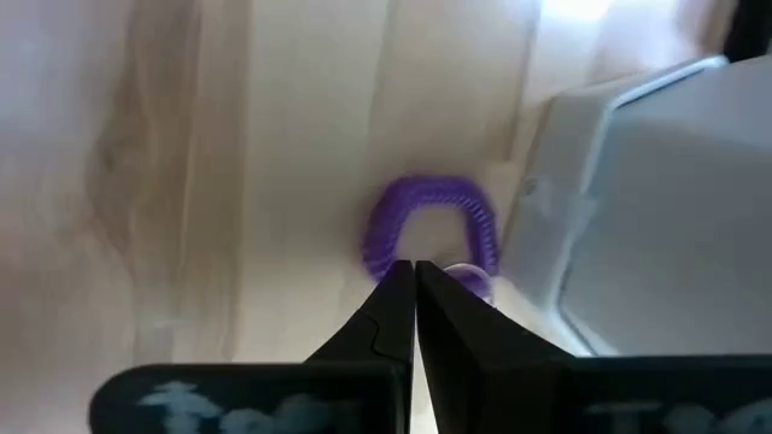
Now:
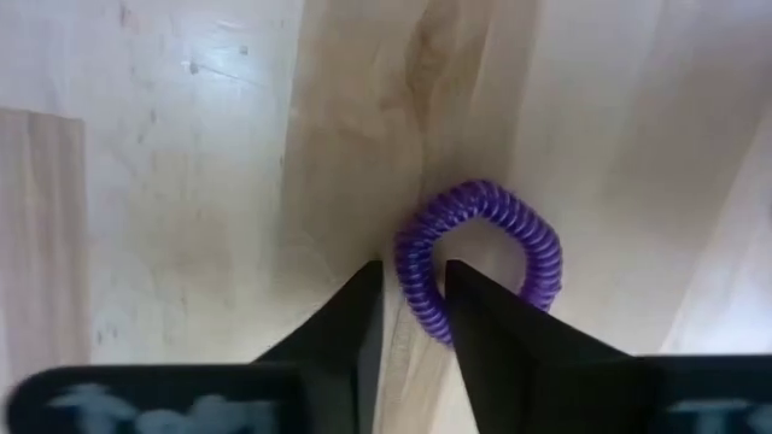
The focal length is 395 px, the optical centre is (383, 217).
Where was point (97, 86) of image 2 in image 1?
out of view
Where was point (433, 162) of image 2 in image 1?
[145, 284]
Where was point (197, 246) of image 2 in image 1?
out of view
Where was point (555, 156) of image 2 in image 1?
[288, 257]
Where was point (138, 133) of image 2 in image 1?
out of view
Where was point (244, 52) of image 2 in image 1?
out of view
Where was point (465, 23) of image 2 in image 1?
[158, 140]
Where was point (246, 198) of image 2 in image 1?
out of view
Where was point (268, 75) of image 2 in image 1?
out of view
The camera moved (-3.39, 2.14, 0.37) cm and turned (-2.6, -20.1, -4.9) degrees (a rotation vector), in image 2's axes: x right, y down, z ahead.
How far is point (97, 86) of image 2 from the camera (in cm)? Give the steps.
In image 1: out of view, so can't triangulate
Estimated depth ≈ 8.3 cm
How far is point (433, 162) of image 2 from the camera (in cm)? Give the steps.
In image 1: (145, 284)
Lens distortion: small
Without the rotation = (145, 284) rotated by (2.6, 20.1, 4.9) degrees = (304, 246)
Parallax in x = 304 - 433 = -129 px
Pixels from centre = 304 - 383 = -79 px
Depth = (focal length · move right - pixels from centre · move ahead) / parallax = (395 · (-3.39) - (-79) · 0.37) / (-129) = (-1339.05 - (-29.23)) / (-129) = -1309.82 / (-129) = 10.2 cm
